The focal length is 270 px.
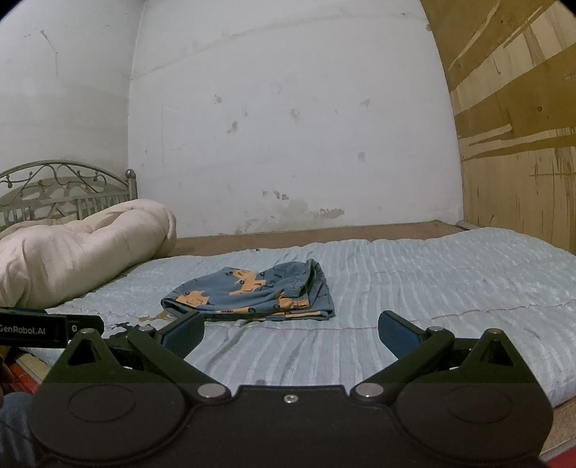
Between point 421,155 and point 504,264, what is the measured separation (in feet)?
3.863

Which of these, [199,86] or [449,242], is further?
[199,86]

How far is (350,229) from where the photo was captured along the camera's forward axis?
4.706 feet

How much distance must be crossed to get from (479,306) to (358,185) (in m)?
1.319

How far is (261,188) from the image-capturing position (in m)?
1.643

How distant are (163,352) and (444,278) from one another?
1.520 feet

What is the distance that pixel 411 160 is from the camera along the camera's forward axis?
4.616ft

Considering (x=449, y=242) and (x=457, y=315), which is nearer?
(x=457, y=315)

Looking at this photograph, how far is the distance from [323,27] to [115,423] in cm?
197.0

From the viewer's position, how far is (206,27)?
1.456 m

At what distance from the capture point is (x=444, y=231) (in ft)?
3.589

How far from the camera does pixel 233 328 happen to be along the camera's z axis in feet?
1.014

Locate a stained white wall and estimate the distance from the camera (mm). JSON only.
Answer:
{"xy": [288, 126], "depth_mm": 1525}

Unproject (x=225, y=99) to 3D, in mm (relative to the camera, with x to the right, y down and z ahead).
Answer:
(-444, -983, 1562)

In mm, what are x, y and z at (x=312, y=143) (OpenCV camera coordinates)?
(120, -615, 1519)

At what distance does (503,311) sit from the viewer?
242mm

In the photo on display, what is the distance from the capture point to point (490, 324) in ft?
0.736

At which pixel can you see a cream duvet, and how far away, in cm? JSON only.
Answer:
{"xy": [79, 245], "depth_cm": 57.4}

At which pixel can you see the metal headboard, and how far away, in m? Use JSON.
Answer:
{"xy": [65, 187], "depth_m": 1.206}

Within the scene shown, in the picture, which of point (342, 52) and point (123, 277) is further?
point (342, 52)
